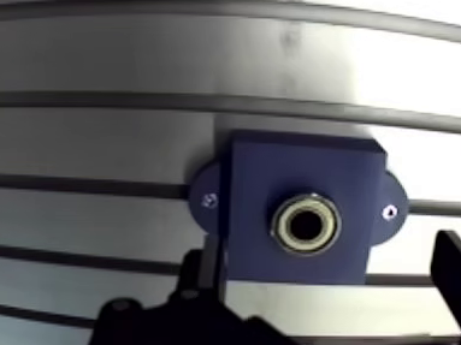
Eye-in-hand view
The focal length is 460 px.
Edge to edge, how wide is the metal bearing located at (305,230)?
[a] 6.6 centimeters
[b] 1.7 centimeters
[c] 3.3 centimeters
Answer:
c
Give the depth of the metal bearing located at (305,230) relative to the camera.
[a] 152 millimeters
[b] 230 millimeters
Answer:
b
